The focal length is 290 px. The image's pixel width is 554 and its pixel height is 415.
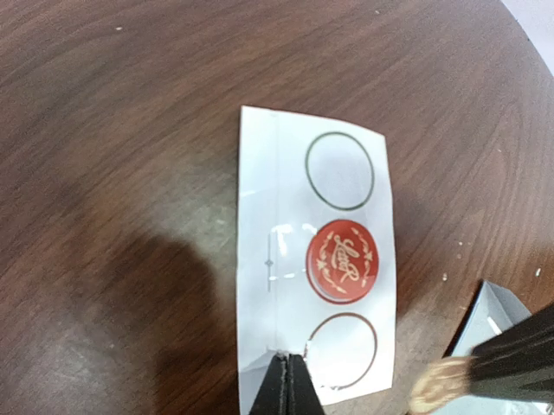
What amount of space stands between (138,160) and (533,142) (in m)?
0.303

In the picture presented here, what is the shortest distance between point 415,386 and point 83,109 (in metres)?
0.187

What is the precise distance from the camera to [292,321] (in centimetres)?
10.0

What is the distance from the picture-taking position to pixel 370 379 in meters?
0.106

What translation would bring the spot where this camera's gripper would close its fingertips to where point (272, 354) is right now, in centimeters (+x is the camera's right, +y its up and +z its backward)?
(-0.5, 0.4, -0.3)

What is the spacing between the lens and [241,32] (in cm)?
11.5

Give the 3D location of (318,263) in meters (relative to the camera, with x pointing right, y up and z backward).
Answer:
(0.012, -0.017, -0.106)

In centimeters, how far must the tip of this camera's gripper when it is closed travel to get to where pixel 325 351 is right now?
1.7

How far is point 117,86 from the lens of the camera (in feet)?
0.309

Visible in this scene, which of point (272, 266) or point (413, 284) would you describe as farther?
point (413, 284)

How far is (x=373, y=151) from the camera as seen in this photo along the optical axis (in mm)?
124

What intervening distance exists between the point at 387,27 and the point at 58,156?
188mm

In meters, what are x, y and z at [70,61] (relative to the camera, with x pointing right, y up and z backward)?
(-0.090, 0.065, -0.088)

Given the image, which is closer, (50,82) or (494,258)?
(50,82)

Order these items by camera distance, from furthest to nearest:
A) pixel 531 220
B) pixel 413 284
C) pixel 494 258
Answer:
1. pixel 531 220
2. pixel 494 258
3. pixel 413 284

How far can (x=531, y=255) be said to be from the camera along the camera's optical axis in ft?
0.540

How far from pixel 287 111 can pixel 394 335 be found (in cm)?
10.5

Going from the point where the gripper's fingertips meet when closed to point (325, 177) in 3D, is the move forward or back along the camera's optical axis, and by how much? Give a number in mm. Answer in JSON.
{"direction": "forward", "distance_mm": 20}

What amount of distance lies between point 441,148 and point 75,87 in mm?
178

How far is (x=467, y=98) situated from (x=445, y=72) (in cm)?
2.4

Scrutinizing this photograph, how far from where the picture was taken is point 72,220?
82mm

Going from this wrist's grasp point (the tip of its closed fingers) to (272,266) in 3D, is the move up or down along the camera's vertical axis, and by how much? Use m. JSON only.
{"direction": "up", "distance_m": 0.035}

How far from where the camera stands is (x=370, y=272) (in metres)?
0.113

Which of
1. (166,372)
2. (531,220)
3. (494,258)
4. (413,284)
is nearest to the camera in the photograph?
(166,372)

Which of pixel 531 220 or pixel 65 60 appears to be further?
pixel 531 220

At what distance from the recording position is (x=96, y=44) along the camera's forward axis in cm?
9.3

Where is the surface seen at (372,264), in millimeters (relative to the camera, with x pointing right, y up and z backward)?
(36, -20, -113)
